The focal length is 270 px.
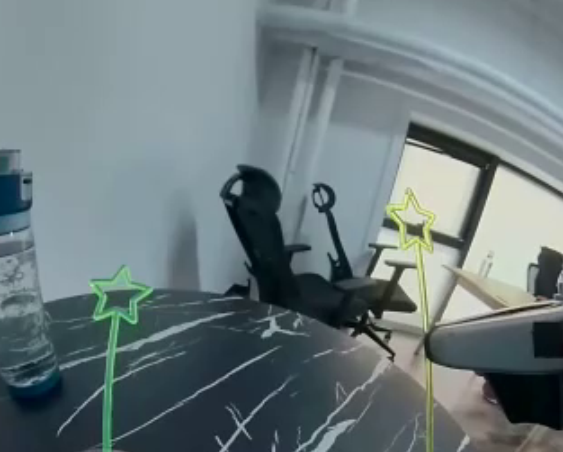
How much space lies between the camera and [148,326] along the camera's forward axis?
418 millimetres

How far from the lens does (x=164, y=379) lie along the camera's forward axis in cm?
30.0

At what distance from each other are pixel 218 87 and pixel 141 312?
1.299 meters

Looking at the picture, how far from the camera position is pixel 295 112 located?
1976mm

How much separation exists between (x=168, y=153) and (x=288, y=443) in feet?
3.705

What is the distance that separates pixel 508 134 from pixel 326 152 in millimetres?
1572

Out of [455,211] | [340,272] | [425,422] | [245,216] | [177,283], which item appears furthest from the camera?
[455,211]

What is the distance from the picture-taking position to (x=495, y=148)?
2.058m

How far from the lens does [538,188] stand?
2183 mm

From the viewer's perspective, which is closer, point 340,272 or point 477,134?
point 340,272

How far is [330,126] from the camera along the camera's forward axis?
213.3 centimetres

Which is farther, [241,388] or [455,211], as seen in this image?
[455,211]

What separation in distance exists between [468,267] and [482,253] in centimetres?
20.9

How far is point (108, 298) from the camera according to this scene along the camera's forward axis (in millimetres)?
494

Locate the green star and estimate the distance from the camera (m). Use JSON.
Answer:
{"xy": [121, 292], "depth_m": 0.528}

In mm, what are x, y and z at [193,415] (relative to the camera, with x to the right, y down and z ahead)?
(-105, 200, 248)

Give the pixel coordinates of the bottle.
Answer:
[8,278]

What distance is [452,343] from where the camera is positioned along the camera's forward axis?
0.410 feet

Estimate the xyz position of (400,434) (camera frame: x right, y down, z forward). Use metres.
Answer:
(0.148, 0.252, 0.249)
